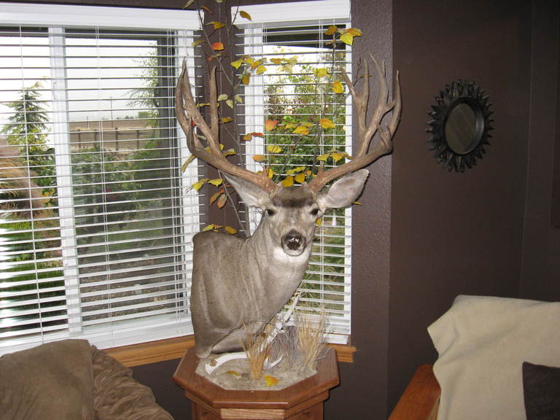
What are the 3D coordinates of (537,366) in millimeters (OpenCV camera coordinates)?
(1074, 652, 1919)

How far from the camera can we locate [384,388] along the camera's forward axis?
8.69 feet

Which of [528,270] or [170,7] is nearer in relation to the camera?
[170,7]

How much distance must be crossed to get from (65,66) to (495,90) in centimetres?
254

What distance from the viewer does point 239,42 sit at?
8.95 feet

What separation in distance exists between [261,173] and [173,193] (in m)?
0.86

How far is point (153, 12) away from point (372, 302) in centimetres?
203

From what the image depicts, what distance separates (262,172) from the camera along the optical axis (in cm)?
215

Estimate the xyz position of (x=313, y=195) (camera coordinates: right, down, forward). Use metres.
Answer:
(0.15, -0.06, 2.03)

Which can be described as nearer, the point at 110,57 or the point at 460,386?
the point at 460,386

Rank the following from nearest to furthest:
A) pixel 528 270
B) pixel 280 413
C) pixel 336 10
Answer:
pixel 280 413, pixel 336 10, pixel 528 270

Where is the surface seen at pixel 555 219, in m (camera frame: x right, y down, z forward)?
(1.86, 0.06, 3.11)

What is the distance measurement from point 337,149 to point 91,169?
4.70 ft

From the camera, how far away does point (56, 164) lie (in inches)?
98.7

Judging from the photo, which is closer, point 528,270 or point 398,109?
point 398,109

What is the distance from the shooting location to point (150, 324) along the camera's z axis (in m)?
2.81

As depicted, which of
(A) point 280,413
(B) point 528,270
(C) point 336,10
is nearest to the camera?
(A) point 280,413

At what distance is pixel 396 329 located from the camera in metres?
2.64

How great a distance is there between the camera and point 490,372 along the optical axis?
205cm

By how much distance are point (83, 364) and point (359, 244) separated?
1.53 meters

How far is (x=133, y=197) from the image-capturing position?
8.89 ft

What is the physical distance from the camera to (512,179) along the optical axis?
3.15 meters

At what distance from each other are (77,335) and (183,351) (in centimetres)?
61
